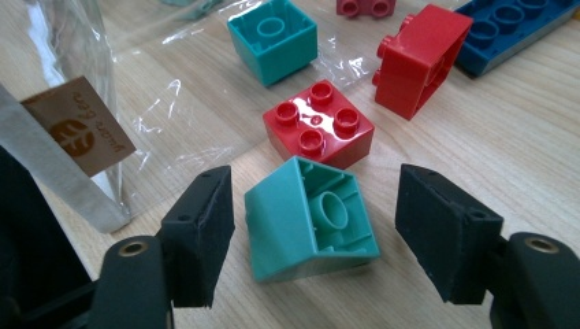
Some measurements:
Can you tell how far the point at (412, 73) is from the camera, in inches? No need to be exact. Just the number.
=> 4
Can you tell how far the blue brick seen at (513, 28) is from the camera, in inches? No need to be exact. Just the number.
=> 5
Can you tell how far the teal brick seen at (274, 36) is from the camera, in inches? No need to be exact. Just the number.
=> 5
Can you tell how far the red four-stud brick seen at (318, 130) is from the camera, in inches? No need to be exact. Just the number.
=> 4
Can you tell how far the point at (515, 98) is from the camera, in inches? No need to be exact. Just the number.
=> 5
